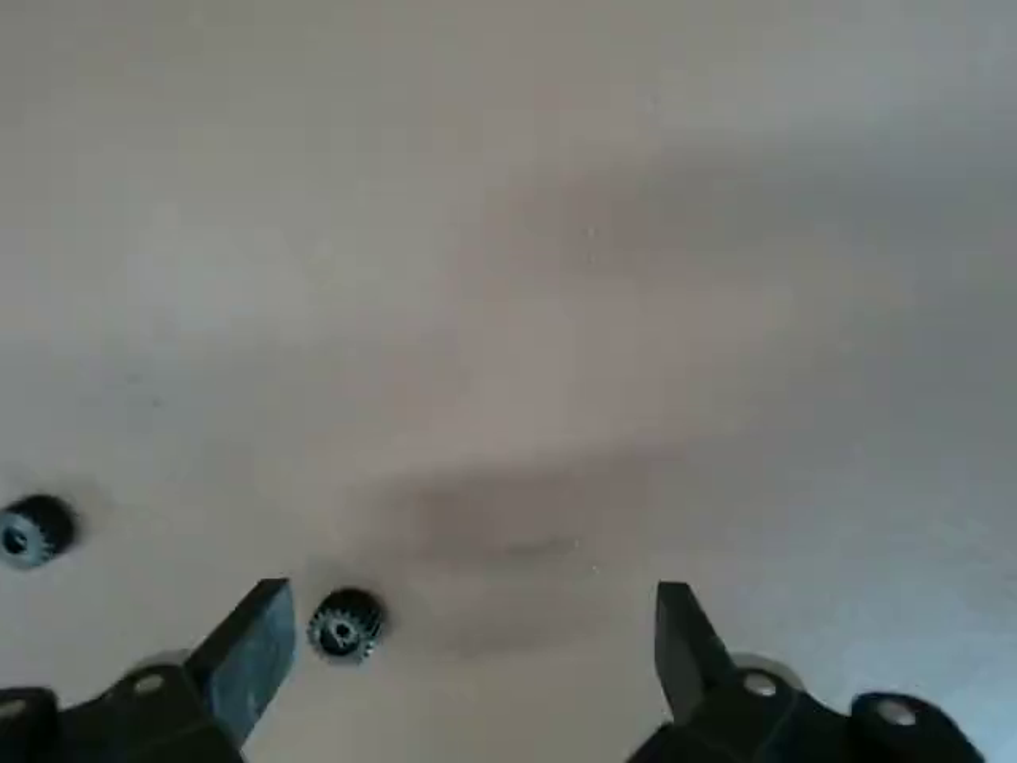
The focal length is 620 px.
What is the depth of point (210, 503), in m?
0.195
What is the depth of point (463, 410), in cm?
18.3
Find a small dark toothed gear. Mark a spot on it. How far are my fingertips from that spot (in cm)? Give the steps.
Where the fingertips would meet: pixel (478, 590), depth ≈ 15.6 cm
Small dark toothed gear: pixel (344, 631), depth ≈ 19.7 cm
Forward = object depth - fingertip depth = 19.7 - 15.6 = 4.1 cm
Right of the fingertips ≈ -4.6 cm
Down from the fingertips ≈ 2.7 cm
Straight-line distance = √(forward² + right² + down²) = √(4.1² + (-4.6)² + 2.7²) = 6.7 cm
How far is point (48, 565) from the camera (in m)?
0.205
